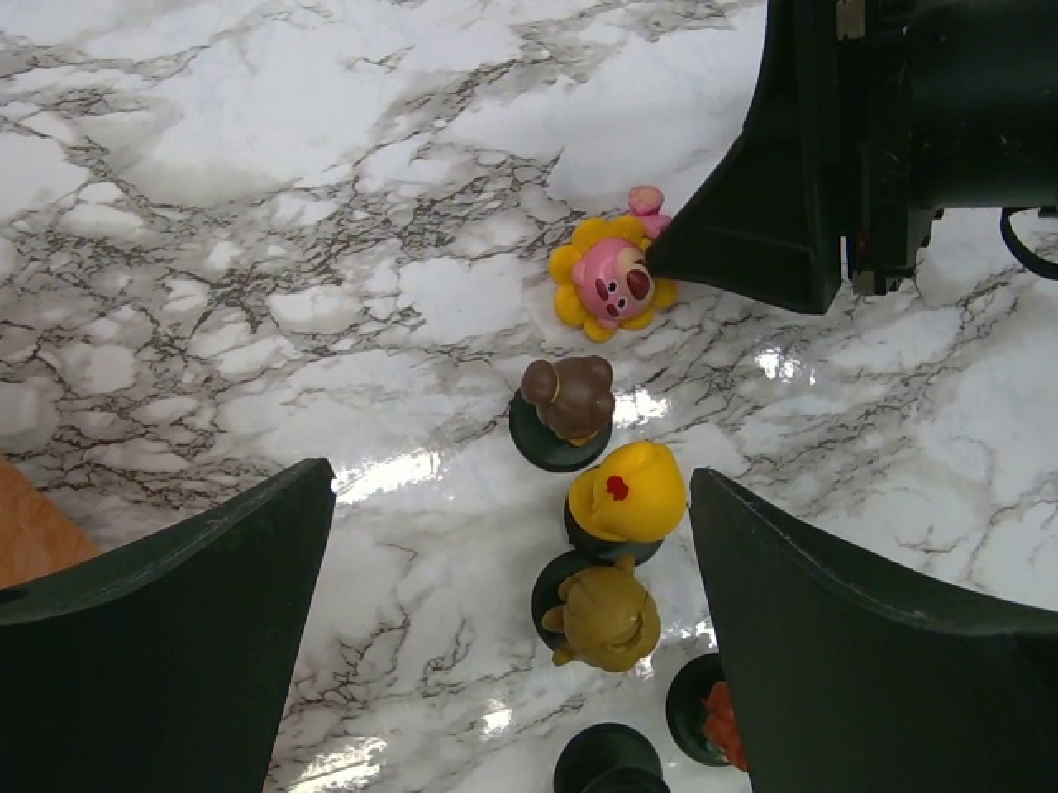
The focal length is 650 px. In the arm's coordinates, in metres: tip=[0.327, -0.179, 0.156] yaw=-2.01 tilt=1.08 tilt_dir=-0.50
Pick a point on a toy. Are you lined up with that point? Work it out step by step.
Toy: pixel (559, 422)
Spot straight below the gripper: (481, 511)
Gap right in the image ≈ 0.027 m
Gap up in the image ≈ 0.032 m
Image right, in the arm's axes = (cos(yaw), sin(yaw)) = (cos(-2.01), sin(-2.01)) = (-0.425, -0.905)
Image up, in the arm's axes = (-sin(yaw), cos(yaw)) = (0.905, -0.425)
Move = gap right × image right + gap up × image up = 0.027 × (-0.425, -0.905) + 0.032 × (0.905, -0.425) = (0.017, -0.038) m
Target = tip + move = (0.327, -0.179) + (0.017, -0.038) = (0.344, -0.217) m
Length of the move = √(0.017² + (-0.038)²) = 0.042 m
Lined up (within 0.02 m)? 0.042 ≥ 0.02, so no
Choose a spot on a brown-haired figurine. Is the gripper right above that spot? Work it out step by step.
Brown-haired figurine: pixel (592, 612)
Spot straight below the gripper: (481, 511)
Gap right in the image ≈ 0.038 m
Gap up in the image ≈ -0.038 m
Image right, in the arm's axes = (cos(yaw), sin(yaw)) = (cos(-2.01), sin(-2.01)) = (-0.425, -0.905)
Image up, in the arm's axes = (-sin(yaw), cos(yaw)) = (0.905, -0.425)
Move = gap right × image right + gap up × image up = 0.038 × (-0.425, -0.905) + (-0.038) × (0.905, -0.425) = (-0.051, -0.018) m
Target = tip + move = (0.327, -0.179) + (-0.051, -0.018) = (0.276, -0.197) m
Length of the move = √((-0.051)² + (-0.018)²) = 0.054 m
Lined up (within 0.02 m)? 0.054 ≥ 0.02, so no
